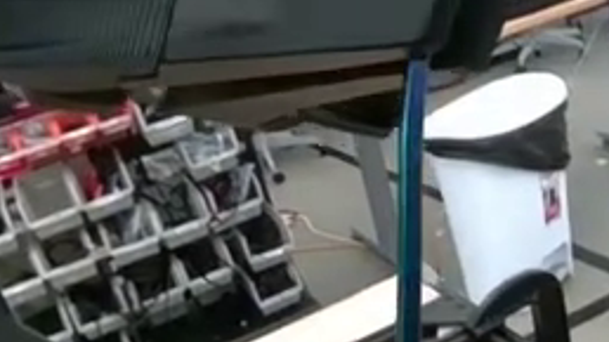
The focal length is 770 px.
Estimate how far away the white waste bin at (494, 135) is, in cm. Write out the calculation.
Actual size ≈ 36.0 cm
Edges: (445, 203), (566, 169)
Size in the image = √((566 - 445)² + (203 - 169)²) = 126 px
Depth = focal length · actual size / size in the image = 770 · 36.0 / 126 = 220.0 cm
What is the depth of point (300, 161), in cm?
424.2
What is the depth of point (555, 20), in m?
2.373
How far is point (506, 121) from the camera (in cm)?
208.8
